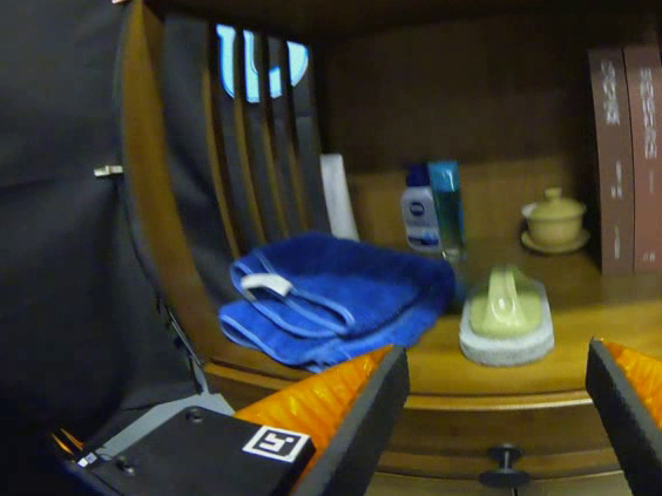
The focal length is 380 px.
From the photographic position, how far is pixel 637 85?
0.239 meters

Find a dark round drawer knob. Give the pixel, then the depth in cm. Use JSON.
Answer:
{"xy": [504, 461], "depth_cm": 22.2}

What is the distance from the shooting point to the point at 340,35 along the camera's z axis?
489 millimetres

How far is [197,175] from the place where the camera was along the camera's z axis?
1.136m

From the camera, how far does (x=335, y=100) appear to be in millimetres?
562

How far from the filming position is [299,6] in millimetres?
346

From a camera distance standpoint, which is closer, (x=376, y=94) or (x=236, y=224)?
(x=236, y=224)

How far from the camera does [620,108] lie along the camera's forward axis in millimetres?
258

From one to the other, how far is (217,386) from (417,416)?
0.661 ft

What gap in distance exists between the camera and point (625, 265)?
1.024 ft

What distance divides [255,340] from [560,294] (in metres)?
0.293

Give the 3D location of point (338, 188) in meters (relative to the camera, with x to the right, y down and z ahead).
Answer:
(0.009, -0.089, 0.509)

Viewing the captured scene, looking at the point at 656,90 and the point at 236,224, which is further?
the point at 236,224

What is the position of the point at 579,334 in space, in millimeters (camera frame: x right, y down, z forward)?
(188, 87, 253)

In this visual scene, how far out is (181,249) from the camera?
0.332m

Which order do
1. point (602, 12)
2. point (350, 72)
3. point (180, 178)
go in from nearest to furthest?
point (602, 12) < point (350, 72) < point (180, 178)

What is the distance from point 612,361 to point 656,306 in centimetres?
23.1

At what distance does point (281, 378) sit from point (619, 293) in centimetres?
32.1
